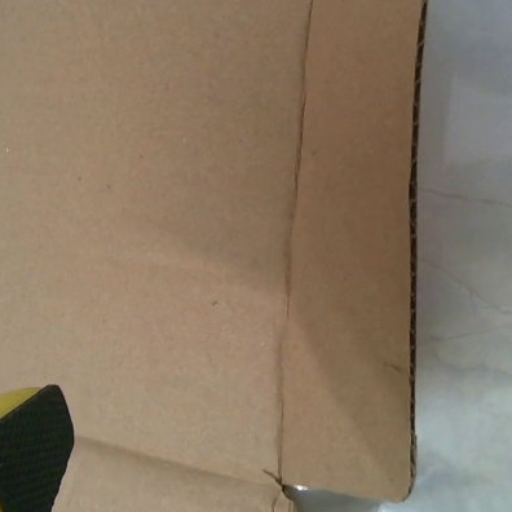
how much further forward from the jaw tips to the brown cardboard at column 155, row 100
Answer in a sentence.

In the gripper's forward direction, the gap from the tips to the brown cardboard at column 155, row 100 measures 3.1 in.

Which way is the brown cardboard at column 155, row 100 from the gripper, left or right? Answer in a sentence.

In the photo, the brown cardboard at column 155, row 100 is found to the left of the gripper.

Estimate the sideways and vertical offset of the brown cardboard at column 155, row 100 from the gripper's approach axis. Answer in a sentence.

Move the gripper 1.8 in to the left and 1.5 in up.

